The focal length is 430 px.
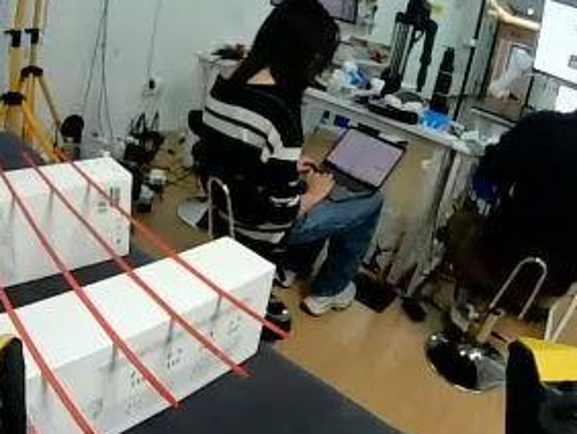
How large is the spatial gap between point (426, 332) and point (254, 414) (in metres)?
1.557

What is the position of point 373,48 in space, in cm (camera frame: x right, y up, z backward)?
(100.7, 193.3, -466.9)

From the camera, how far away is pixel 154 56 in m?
2.796

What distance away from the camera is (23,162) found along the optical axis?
65.2cm

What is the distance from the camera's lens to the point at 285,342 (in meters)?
1.544

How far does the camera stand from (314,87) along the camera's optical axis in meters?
2.074

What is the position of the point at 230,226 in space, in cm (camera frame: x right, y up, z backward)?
(-17.1, -2.8, -126.3)

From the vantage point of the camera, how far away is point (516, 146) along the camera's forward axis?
1.240m

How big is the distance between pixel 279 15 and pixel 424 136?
2.723 feet

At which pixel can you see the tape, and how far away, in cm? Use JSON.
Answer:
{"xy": [13, 322], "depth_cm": 23.2}

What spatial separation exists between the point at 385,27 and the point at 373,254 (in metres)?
4.135

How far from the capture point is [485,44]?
16.170 feet

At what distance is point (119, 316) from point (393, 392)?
134.7cm

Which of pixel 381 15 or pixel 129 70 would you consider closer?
pixel 129 70

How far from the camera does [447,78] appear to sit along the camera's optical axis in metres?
4.534

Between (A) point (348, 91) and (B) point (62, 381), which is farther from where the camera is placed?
(A) point (348, 91)

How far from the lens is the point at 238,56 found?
2350 millimetres

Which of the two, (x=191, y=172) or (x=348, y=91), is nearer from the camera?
(x=348, y=91)
